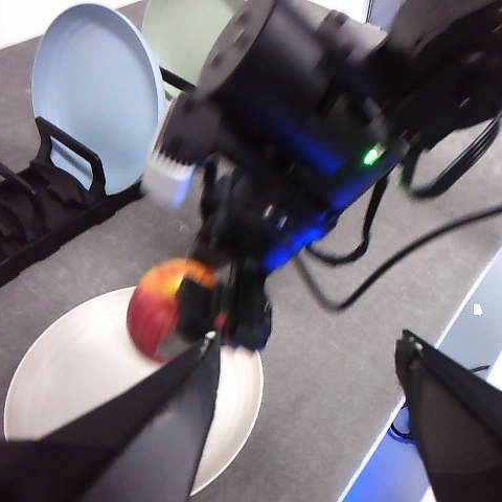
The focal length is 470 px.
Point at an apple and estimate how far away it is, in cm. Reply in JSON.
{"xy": [152, 316], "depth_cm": 27.0}
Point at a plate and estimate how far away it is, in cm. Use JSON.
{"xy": [85, 360], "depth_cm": 42.3}
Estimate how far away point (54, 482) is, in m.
0.061
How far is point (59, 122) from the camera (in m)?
0.557
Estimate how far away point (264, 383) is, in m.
0.433
